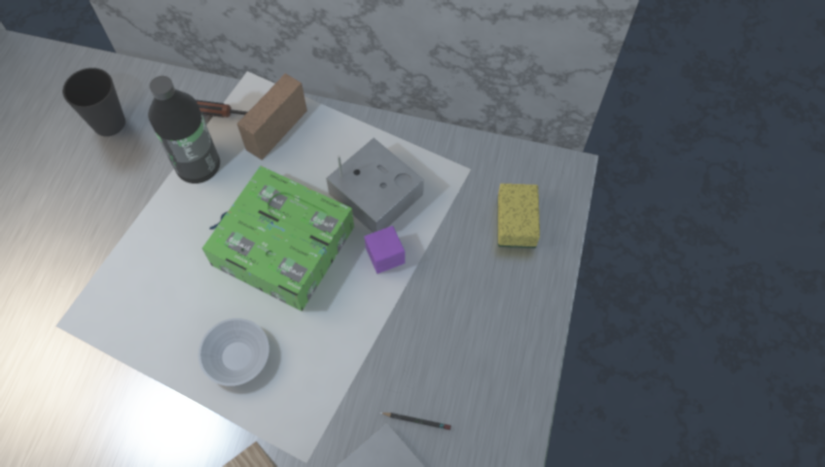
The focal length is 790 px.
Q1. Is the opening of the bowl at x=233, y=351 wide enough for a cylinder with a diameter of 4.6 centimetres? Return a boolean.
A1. True

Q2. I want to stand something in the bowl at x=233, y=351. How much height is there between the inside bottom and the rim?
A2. 2.2 centimetres.

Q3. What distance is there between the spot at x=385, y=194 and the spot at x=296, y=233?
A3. 14.1 centimetres.

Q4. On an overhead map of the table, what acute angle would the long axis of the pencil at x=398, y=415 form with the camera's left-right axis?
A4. 12 degrees.

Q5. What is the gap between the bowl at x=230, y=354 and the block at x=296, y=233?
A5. 5.0 centimetres.

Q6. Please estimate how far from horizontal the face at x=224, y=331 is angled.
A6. 42 degrees.

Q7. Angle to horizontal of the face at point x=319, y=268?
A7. 89 degrees.

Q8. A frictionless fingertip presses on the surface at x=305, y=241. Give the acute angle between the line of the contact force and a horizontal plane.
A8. 90 degrees.

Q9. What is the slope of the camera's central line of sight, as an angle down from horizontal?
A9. 64 degrees.

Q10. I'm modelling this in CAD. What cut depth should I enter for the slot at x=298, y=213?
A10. 0.6 centimetres.

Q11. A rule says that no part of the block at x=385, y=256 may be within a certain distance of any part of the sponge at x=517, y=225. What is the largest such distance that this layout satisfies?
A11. 13.8 centimetres.

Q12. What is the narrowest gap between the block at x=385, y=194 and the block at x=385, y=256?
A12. 1.2 centimetres.

